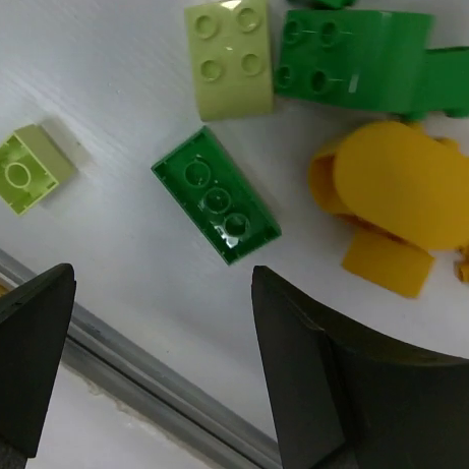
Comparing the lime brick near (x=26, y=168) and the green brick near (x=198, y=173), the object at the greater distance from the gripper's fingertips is the lime brick.
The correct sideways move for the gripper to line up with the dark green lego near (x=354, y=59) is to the right.
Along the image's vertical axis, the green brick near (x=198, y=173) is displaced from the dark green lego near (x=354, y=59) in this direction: down.
